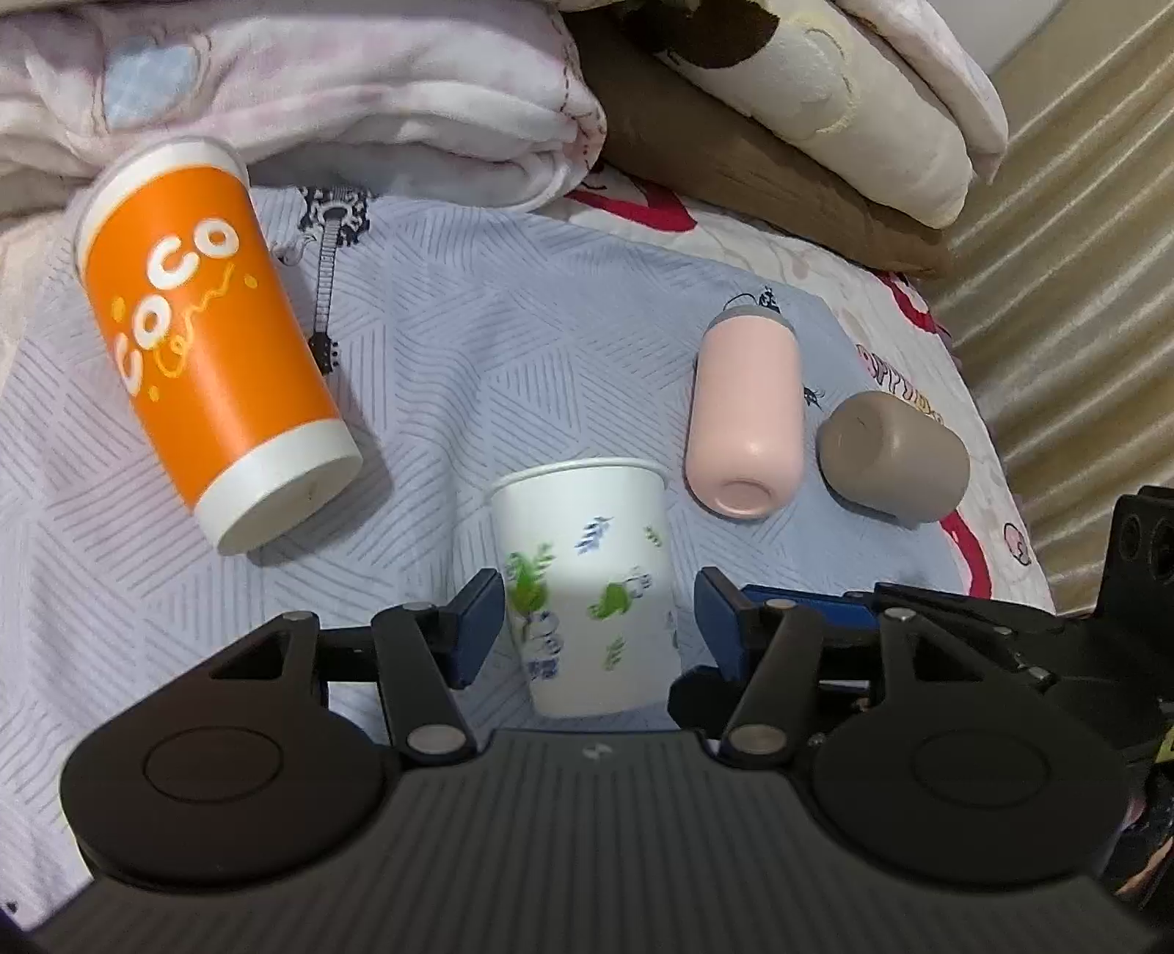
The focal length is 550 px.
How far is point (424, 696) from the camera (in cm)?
7.1
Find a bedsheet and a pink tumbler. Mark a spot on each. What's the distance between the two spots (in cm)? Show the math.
Bedsheet: at (514, 353), depth ≈ 26.8 cm
Pink tumbler: at (745, 412), depth ≈ 25.7 cm
Gap across the image ≈ 11.7 cm
Depth gap = 26.8 − 25.7 = 1.1 cm
Straight-line distance = √(gap across the image² + depth gap²) = √(11.7² + 1.1²) = 11.8 cm
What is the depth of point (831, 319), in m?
0.482
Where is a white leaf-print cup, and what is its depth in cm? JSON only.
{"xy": [588, 588], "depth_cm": 16.6}
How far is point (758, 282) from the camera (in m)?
0.421
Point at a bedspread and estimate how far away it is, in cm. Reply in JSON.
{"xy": [478, 353], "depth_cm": 25.5}
